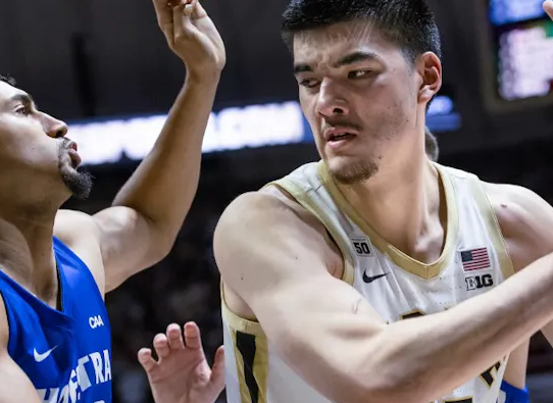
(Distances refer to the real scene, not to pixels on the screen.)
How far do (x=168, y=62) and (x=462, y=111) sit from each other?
4900 mm

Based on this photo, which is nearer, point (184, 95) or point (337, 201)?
point (337, 201)

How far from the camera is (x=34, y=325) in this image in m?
3.27

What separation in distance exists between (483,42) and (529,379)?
4.57 metres

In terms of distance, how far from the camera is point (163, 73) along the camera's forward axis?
59.7 ft

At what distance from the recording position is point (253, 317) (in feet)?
10.2

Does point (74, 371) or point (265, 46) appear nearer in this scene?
point (74, 371)

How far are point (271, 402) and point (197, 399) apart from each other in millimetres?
1041

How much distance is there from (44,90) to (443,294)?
15.9m

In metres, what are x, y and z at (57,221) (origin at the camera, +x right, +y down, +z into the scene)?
(-0.81, 0.08, 4.05)

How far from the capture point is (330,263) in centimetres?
302

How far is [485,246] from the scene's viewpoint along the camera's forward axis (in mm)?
3252

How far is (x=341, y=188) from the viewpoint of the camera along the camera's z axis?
3.26 meters

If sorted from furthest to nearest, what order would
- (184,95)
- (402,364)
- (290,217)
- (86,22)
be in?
(86,22), (184,95), (290,217), (402,364)

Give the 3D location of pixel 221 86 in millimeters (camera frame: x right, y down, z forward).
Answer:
(-911, -1930, 18322)

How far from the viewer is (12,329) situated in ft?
10.4

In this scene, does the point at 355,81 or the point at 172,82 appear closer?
the point at 355,81

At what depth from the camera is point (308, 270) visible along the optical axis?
110 inches

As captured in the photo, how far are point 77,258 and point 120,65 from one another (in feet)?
48.2

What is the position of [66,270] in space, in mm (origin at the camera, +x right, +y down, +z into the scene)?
(-695, 231, 3630)

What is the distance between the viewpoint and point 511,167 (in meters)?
17.5

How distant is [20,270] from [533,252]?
1581 millimetres

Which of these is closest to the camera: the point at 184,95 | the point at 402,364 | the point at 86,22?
the point at 402,364
